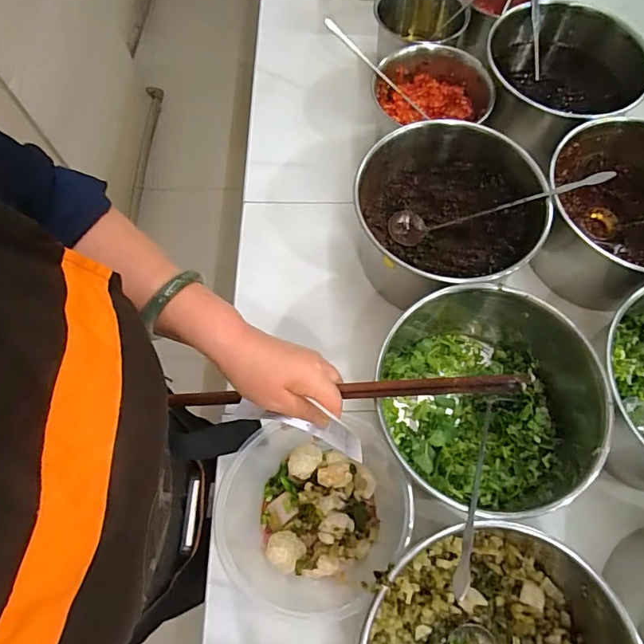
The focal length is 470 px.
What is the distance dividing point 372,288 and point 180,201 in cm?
127.3

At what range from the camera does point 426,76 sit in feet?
2.152

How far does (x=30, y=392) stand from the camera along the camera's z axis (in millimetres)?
219

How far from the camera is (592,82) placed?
68.3 cm

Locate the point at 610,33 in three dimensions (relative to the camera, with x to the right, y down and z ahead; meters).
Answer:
(0.414, -0.414, 0.638)

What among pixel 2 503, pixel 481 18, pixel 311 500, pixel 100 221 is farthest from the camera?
pixel 481 18

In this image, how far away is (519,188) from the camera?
55.8cm

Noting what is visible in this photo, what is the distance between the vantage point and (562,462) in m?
0.476

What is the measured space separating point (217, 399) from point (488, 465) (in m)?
0.298

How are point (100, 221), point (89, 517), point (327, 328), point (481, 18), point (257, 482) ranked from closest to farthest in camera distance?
point (89, 517) → point (100, 221) → point (257, 482) → point (327, 328) → point (481, 18)

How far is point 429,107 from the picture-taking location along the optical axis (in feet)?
2.178

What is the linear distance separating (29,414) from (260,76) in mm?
694

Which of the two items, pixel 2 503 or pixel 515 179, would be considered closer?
pixel 2 503

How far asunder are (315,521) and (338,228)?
370 mm

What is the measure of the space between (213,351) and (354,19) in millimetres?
679

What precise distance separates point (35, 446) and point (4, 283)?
0.238 feet

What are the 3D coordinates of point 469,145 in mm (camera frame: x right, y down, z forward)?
(182, -219, 565)

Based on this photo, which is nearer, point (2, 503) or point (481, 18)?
point (2, 503)

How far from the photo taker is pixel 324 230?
0.646 meters

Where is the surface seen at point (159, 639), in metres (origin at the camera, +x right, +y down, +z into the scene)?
(-0.376, 0.743, 1.146)

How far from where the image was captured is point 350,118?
2.336 feet

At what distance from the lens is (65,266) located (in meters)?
0.256

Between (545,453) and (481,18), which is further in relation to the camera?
(481,18)
